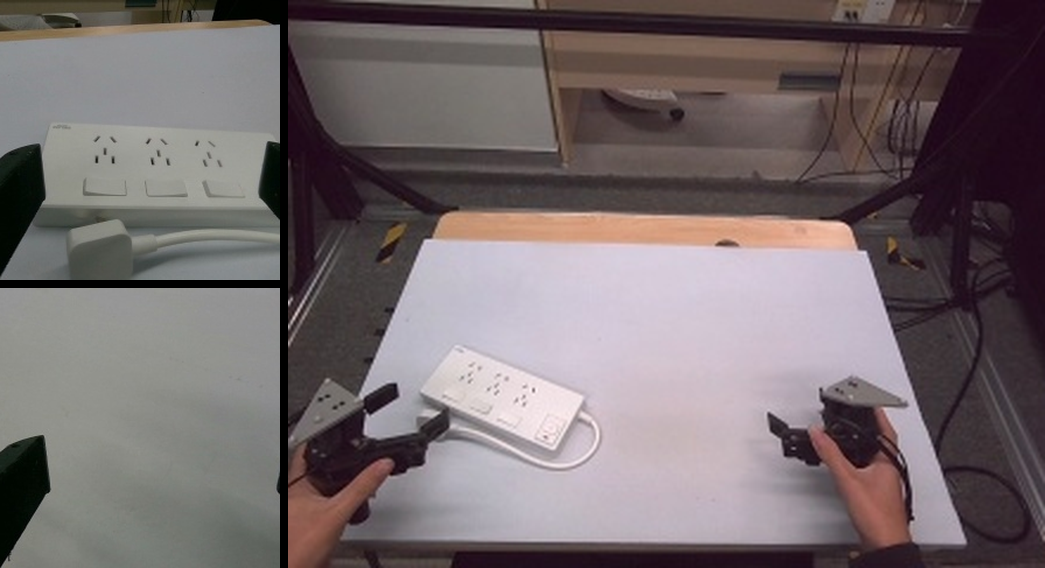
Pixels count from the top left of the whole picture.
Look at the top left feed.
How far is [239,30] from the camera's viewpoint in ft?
1.878

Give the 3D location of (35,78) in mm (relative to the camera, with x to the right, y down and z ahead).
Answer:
(-132, -77, 312)

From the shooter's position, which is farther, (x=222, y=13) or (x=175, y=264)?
(x=222, y=13)

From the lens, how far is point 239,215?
0.187 m

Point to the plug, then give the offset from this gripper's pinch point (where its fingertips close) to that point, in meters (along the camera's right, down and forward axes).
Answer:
(99,251), offset (-0.025, 0.054, 0.025)

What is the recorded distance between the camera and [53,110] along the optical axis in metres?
0.272

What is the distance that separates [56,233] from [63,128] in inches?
3.39

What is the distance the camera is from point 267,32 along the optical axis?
58.9cm

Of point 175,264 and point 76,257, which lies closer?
point 76,257

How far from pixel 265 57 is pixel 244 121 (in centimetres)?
23.0

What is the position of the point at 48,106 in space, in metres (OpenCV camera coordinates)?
(-0.102, -0.037, 0.275)

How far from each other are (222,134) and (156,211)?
109 millimetres

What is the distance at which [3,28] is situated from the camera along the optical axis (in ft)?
5.453

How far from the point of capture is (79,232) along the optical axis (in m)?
0.141

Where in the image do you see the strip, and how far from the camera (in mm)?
(158, 174), 194 mm

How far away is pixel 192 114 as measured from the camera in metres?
0.303

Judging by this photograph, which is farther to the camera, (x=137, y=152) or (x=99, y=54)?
(x=99, y=54)

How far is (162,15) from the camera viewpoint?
1660 mm

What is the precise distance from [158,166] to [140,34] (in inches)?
13.81
